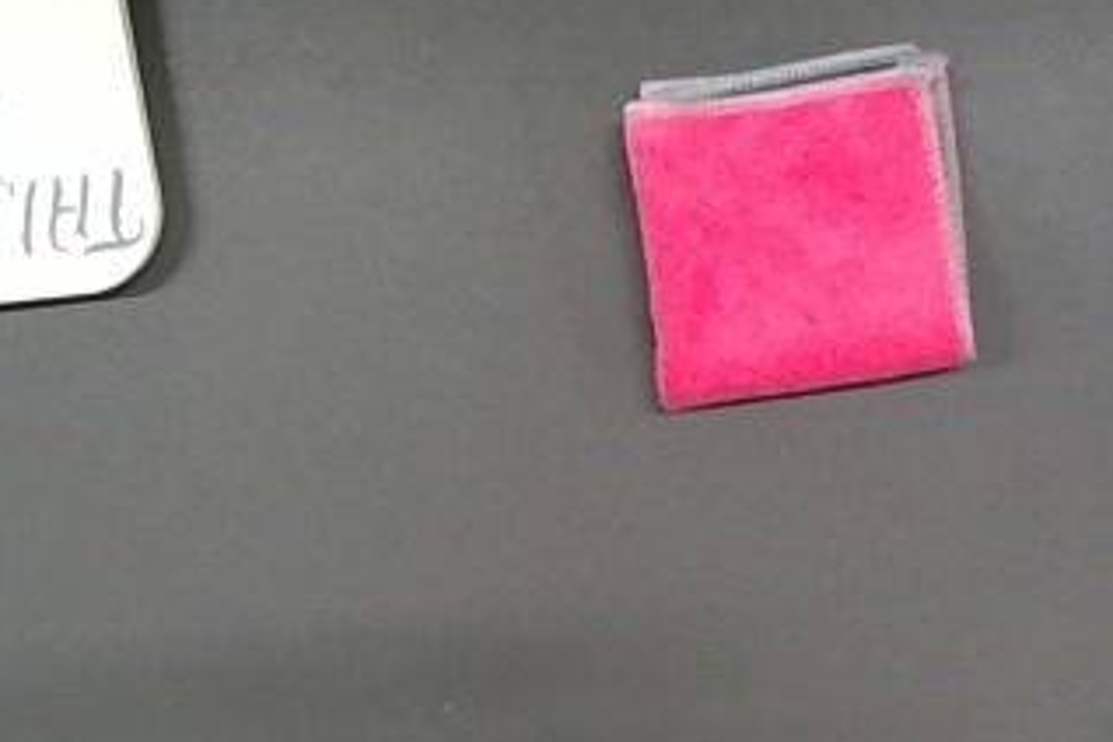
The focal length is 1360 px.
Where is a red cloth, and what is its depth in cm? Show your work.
Location: (796, 204)
Endpoints: (644, 250), (956, 211)
Span in pixels = √((956 − 644)² + (250 − 211)²) = 314 px
Actual span ≈ 11.9 cm
Distance from the camera = focal length × actual span ÷ span in pixels = 1360 × 11.9 ÷ 314 = 51.5 cm
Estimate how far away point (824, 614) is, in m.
0.55
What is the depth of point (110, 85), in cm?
52.7
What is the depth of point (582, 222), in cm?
53.0
